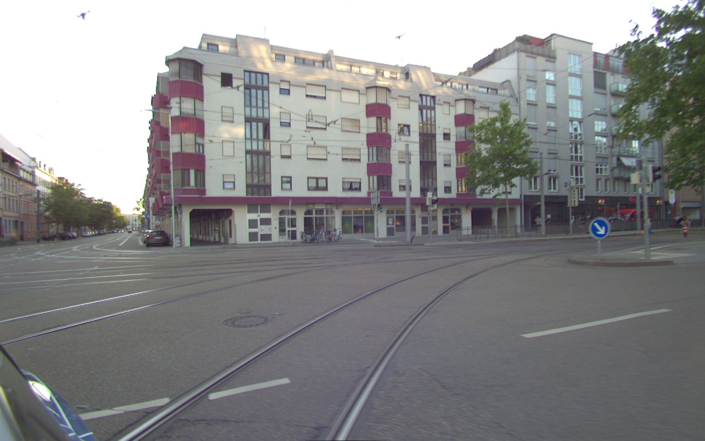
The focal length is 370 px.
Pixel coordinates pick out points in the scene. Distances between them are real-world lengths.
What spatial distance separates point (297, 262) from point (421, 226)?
25.5 metres

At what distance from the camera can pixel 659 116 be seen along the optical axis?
16677 mm

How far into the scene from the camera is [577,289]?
7.17 meters

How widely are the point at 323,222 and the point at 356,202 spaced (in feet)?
12.5

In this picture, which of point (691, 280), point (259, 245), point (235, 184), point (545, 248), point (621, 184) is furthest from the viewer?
point (621, 184)

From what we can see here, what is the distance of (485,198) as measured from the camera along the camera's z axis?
130 feet

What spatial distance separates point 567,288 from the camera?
7.30 m

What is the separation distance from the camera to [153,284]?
9.53m

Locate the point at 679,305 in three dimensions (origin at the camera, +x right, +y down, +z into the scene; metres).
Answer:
(5.23, 1.32, 5.76)

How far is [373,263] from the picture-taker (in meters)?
13.0

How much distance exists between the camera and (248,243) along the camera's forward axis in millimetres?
30348

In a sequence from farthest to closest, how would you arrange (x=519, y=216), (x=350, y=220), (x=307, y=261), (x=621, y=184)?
(x=621, y=184) → (x=519, y=216) → (x=350, y=220) → (x=307, y=261)

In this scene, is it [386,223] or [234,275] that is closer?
[234,275]

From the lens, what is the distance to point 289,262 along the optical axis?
14.0 meters

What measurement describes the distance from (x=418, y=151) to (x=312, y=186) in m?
11.9

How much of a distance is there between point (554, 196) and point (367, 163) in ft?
84.0

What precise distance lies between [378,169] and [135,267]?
2470cm

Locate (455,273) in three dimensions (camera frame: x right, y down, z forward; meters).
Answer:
(2.96, 1.44, 10.04)

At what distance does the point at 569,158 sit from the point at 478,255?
40.0 m

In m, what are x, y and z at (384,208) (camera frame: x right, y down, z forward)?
(3.67, -1.06, 36.09)

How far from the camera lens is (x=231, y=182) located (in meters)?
31.0

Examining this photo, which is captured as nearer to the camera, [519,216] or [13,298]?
[13,298]

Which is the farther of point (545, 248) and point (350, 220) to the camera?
point (350, 220)
